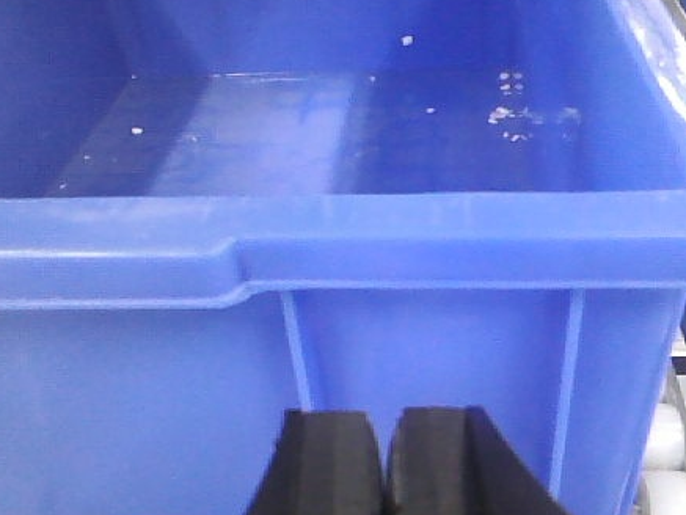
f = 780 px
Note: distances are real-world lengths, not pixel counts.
How much distance lies between pixel x=487, y=310 and pixel x=223, y=66, point to point?
49.7 cm

How far is pixel x=350, y=443 from where the picture was taken?
9.9 cm

Distance, pixel x=148, y=38 to pixel x=195, y=319?
49.0 cm

If I'm looking through this camera, how far away is pixel x=195, y=319?
19.3 cm

Which lies at the greater depth: pixel x=244, y=74 or pixel x=487, y=310?
pixel x=244, y=74

distance camera pixel x=504, y=14
58.4 cm

How far does pixel x=148, y=38 lie from the point of view of this shot?
62.9 cm

Estimate depth: pixel x=223, y=66.
63.6 cm

